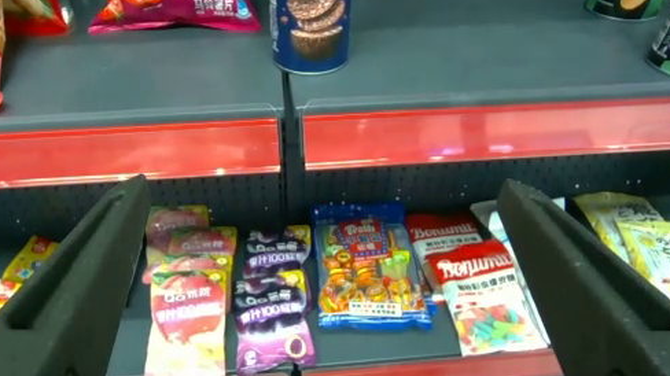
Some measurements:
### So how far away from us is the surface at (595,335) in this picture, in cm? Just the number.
9.0

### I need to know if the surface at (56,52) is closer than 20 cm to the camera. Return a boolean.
False

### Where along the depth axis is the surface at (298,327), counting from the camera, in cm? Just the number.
62.0

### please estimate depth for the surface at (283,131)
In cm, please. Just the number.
33.0

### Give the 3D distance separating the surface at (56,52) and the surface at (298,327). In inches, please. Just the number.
17.5

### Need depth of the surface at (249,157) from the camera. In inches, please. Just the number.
12.7

